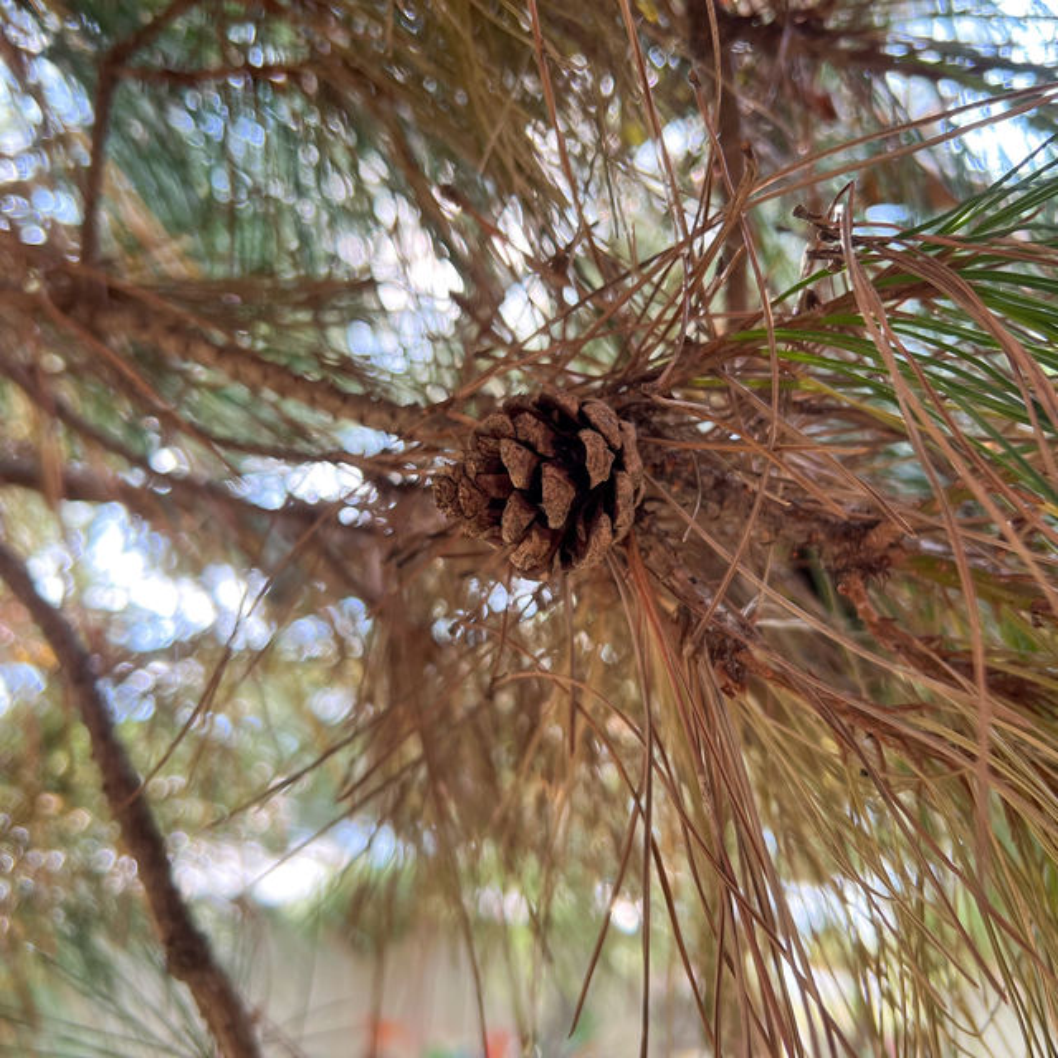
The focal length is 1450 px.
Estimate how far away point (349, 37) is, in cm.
44.3
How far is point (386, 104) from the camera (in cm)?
45.6
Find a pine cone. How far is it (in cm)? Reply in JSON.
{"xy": [548, 481], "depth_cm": 34.2}
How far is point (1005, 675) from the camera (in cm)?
38.4
